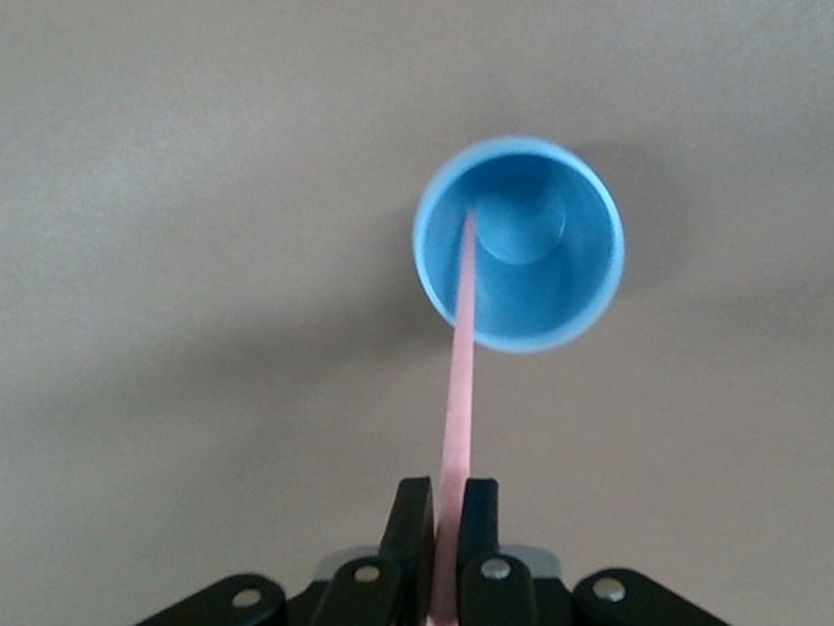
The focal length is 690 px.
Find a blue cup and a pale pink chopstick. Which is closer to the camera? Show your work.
Blue cup: pixel (549, 224), depth ≈ 34.8 cm
Pale pink chopstick: pixel (459, 471), depth ≈ 15.8 cm
Depths: 15.8 < 34.8
Closer to the camera: pale pink chopstick
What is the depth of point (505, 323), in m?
0.29
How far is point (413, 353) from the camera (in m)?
0.38
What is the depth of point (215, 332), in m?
0.38
